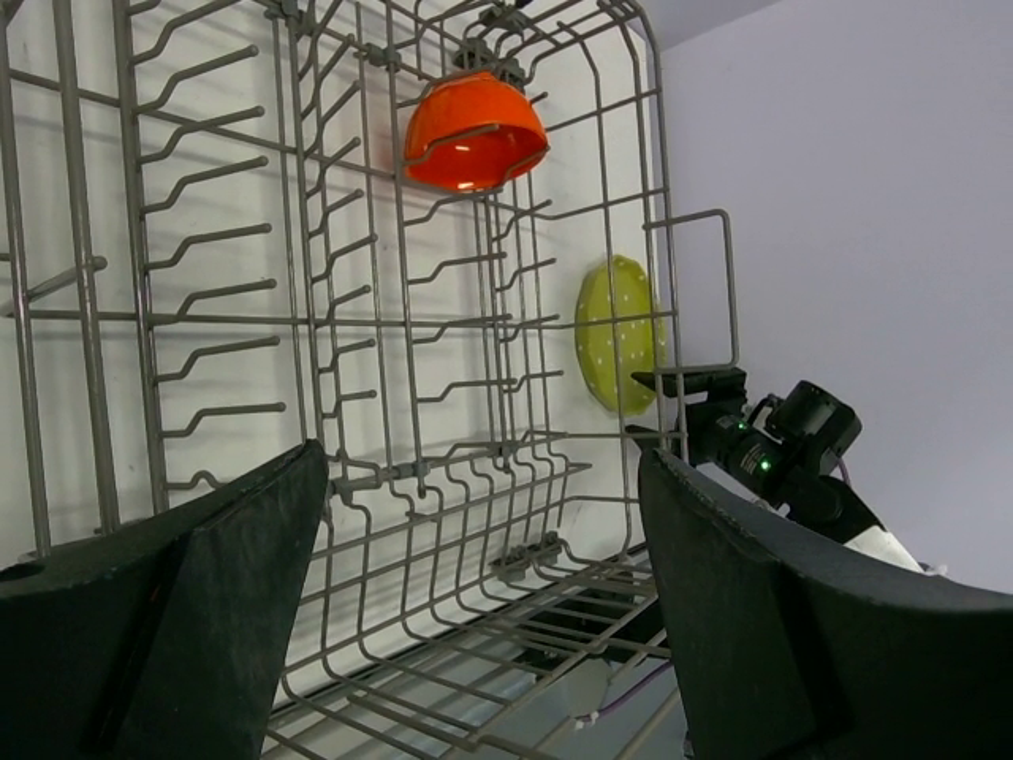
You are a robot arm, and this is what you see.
To fit around the orange bowl at <494, 122>, the fingers should spread 10.1 centimetres.
As far as I can tell, the orange bowl at <494, 122> is 42.9 centimetres from the camera.
